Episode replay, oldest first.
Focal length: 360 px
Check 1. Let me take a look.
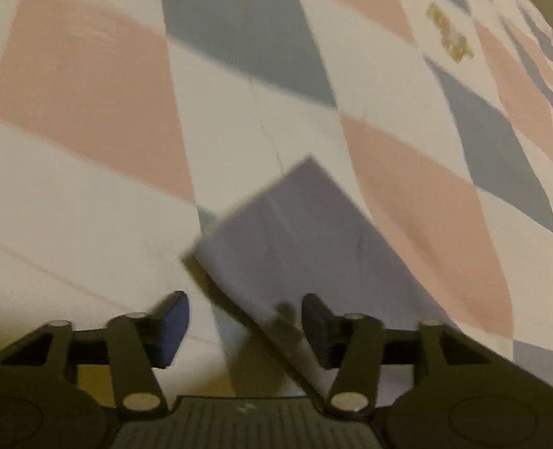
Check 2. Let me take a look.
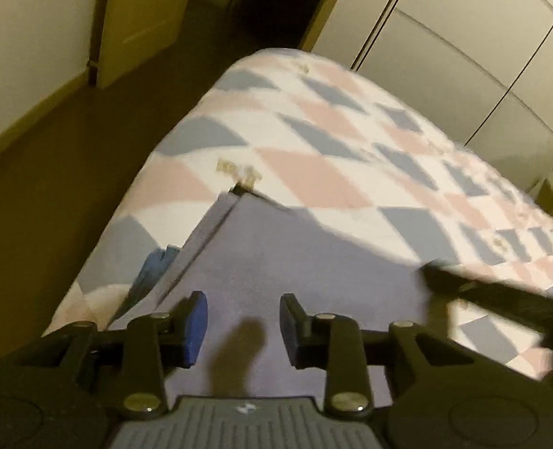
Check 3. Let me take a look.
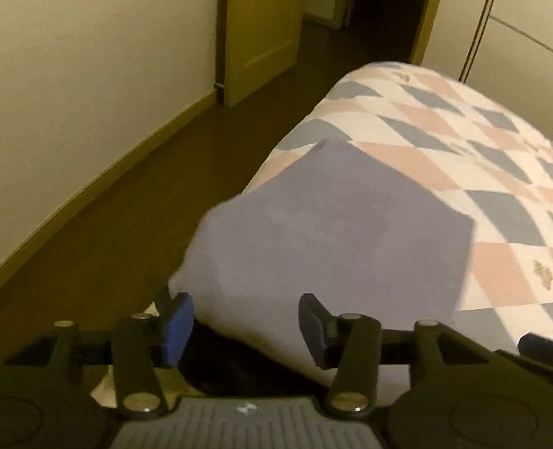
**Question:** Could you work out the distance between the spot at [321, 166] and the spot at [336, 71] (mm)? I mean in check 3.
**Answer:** roughly 2430 mm

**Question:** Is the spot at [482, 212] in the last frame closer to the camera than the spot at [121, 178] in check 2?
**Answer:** yep

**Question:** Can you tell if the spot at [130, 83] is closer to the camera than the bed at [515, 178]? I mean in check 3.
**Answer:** nope

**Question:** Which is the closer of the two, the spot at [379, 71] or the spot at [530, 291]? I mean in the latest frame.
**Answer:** the spot at [530, 291]

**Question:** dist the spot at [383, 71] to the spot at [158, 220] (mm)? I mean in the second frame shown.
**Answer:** roughly 1778 mm

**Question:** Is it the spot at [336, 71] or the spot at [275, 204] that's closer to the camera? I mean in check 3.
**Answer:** the spot at [275, 204]

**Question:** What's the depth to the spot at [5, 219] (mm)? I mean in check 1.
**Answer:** roughly 125 mm

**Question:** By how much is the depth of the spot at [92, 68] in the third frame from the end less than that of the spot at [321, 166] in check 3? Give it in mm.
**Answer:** 171 mm

